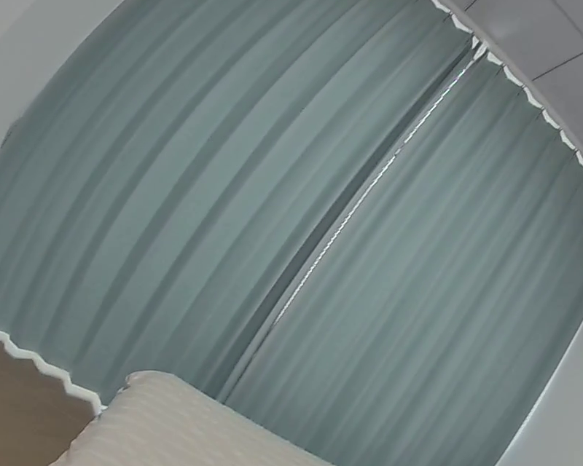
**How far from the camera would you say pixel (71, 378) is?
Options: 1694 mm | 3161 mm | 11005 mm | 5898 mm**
1694 mm

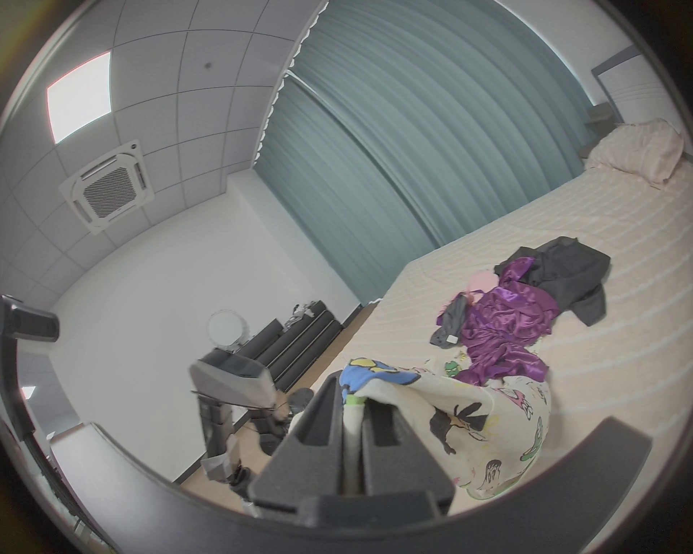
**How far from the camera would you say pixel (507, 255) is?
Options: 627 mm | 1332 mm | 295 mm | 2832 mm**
627 mm

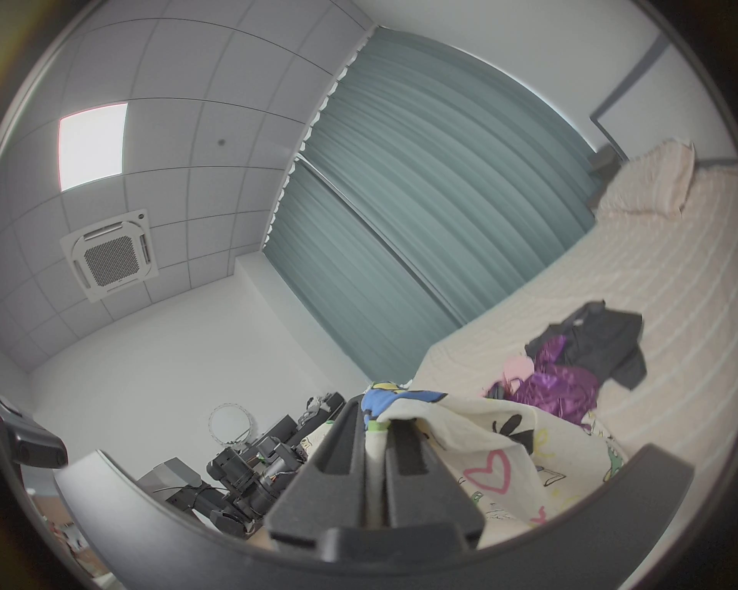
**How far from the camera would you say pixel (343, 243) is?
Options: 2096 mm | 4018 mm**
2096 mm

